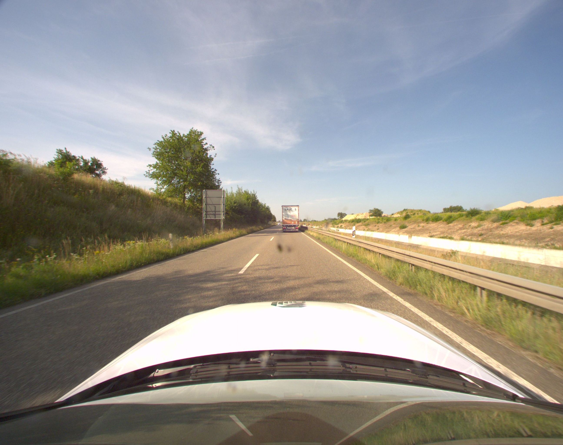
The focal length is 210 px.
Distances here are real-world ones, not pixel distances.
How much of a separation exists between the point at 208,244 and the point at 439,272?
1336 centimetres

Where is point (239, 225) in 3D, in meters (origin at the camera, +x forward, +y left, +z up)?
(42.85, 9.37, -0.77)

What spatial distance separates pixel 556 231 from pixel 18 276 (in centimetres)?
5882

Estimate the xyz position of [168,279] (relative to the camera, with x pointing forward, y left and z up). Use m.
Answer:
(5.84, 3.23, -1.60)

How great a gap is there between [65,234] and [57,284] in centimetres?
608

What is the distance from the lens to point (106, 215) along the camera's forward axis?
1233 cm

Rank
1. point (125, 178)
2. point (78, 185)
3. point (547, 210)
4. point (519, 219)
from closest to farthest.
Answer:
1. point (78, 185)
2. point (125, 178)
3. point (547, 210)
4. point (519, 219)

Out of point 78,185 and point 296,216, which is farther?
point 296,216

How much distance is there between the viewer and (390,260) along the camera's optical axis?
22.5 ft

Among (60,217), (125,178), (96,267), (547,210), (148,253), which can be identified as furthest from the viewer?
(547,210)

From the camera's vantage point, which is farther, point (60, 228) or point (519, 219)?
point (519, 219)

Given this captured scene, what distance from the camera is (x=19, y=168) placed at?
11.2 m

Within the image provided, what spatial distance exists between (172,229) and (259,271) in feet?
44.9

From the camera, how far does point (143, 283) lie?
554 centimetres

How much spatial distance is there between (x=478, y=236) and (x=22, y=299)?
61.9 m

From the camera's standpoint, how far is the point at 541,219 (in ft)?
130

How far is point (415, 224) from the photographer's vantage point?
73689 millimetres

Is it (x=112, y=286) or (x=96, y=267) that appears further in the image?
(x=96, y=267)

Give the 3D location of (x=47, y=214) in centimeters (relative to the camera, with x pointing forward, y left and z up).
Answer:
(953, 1078, 32)

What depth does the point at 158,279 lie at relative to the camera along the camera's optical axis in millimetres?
5900

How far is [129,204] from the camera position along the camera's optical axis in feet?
54.1

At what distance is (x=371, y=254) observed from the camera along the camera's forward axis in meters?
7.93

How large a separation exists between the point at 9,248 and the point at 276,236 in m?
18.3
